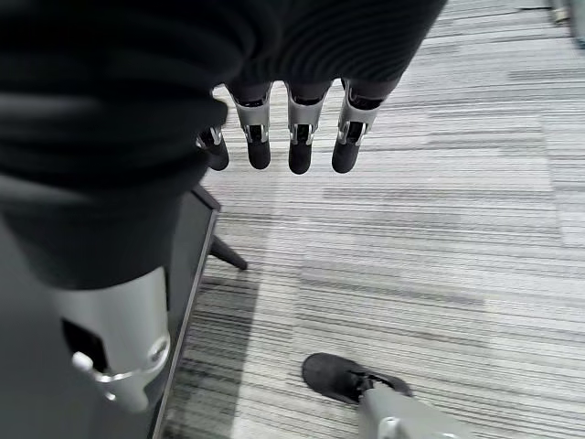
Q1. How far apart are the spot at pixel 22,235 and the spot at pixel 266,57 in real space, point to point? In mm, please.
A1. Roughly 67 millimeters.

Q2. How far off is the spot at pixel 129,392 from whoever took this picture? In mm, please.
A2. Roughly 85 millimeters.

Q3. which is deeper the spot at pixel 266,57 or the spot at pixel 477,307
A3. The spot at pixel 477,307.

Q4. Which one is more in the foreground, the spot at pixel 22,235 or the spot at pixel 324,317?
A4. The spot at pixel 22,235.

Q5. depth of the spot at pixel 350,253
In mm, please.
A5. Roughly 594 millimeters.

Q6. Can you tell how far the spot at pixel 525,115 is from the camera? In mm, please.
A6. Roughly 607 millimeters.

